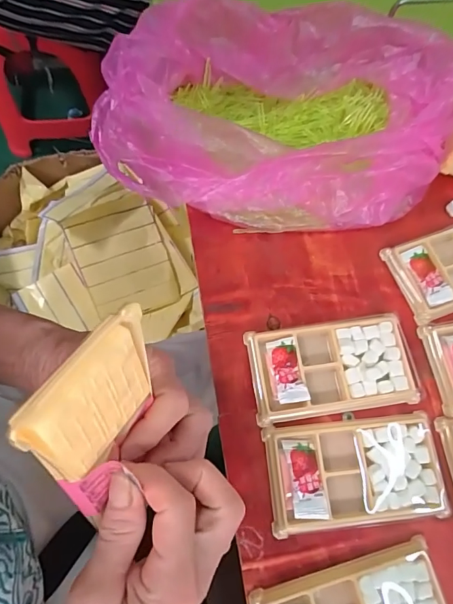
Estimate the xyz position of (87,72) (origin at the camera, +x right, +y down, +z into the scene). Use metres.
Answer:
(-0.338, -0.558, 1.049)

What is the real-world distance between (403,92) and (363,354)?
259 mm

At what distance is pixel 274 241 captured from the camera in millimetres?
400

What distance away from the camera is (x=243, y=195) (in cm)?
37.1

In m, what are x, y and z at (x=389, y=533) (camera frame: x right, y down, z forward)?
(0.126, 0.179, 0.307)

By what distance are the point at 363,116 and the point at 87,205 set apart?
54.3 cm

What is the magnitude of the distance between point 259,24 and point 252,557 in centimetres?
45.0

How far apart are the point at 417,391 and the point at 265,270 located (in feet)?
0.554

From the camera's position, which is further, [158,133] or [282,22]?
[282,22]

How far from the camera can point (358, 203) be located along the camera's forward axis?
38.5cm

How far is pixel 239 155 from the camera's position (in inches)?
14.23

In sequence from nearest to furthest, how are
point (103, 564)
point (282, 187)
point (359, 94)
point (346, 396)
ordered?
point (103, 564)
point (346, 396)
point (282, 187)
point (359, 94)

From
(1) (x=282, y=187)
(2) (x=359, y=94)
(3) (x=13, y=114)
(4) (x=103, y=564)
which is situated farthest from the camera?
(3) (x=13, y=114)

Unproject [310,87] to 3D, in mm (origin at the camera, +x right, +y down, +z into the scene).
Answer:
(87, -222, 438)

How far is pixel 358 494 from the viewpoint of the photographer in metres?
0.316

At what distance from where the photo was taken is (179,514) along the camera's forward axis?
197 mm

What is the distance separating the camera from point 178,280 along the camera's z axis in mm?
873

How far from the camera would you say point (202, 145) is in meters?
0.359

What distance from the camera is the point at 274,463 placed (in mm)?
320

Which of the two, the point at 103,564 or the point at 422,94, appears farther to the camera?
the point at 422,94

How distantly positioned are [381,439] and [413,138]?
0.260 metres

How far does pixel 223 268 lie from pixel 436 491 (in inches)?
10.04

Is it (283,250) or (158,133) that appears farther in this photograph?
(283,250)
